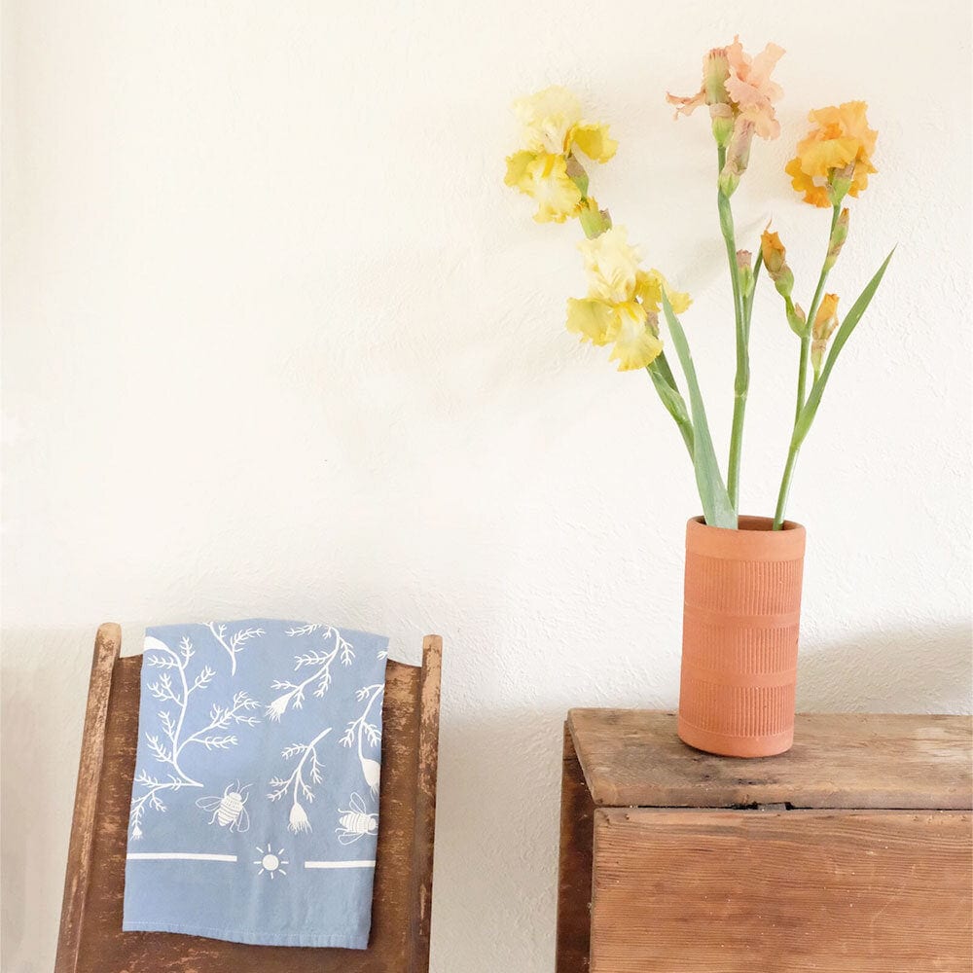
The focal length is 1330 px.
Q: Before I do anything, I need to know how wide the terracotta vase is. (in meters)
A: About 0.12 metres across.
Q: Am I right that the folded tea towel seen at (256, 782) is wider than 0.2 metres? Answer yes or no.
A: Yes.
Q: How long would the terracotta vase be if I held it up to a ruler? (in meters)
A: That's around 0.25 metres.
